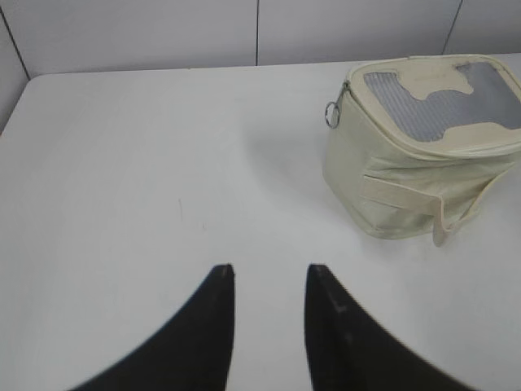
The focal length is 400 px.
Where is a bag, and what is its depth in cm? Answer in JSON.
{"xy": [426, 133], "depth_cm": 35.7}
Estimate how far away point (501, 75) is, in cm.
42.5
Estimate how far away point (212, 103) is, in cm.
60.9
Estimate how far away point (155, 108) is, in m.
0.597
